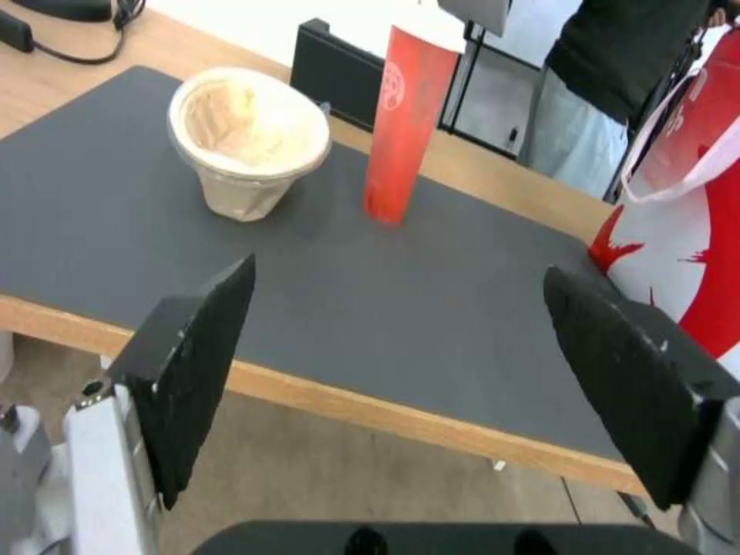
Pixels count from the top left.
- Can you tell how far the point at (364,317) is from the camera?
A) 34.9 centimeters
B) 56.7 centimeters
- A
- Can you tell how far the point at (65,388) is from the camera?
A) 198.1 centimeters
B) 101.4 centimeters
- B
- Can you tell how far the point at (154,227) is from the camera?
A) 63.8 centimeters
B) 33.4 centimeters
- B
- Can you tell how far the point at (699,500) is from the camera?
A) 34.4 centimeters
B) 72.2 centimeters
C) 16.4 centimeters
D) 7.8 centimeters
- D
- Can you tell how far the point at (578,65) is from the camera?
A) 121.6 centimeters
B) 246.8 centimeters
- A
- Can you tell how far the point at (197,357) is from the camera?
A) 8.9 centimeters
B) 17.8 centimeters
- A
